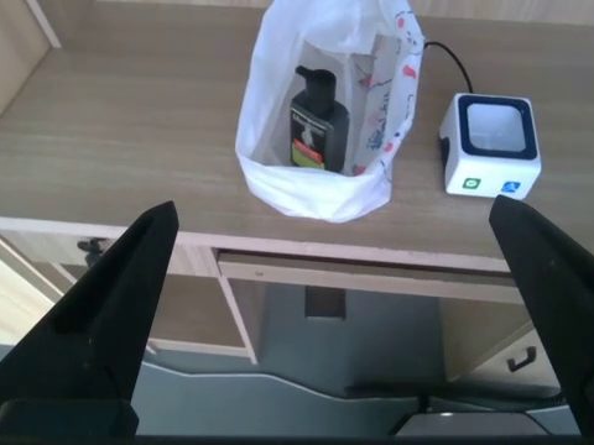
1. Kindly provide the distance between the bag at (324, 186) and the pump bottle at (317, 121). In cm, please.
7.2cm
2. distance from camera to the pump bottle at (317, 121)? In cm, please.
41.6cm
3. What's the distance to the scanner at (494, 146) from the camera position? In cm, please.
45.1cm
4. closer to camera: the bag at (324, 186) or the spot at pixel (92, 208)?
the bag at (324, 186)
